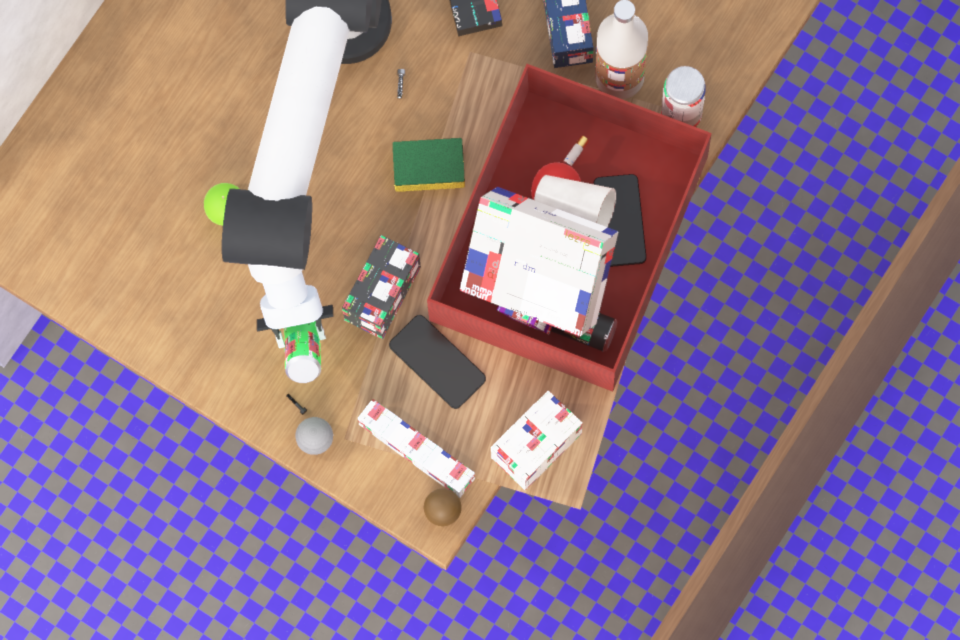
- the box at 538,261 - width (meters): 0.21
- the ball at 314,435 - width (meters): 0.06
